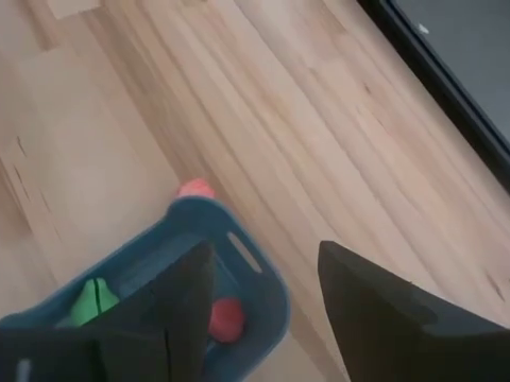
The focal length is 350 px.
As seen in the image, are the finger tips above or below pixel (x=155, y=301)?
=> above
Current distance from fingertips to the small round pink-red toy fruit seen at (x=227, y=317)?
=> 143 mm
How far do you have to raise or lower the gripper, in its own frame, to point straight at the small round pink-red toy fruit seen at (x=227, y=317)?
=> down by 106 mm
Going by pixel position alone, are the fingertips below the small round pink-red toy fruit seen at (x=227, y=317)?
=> no
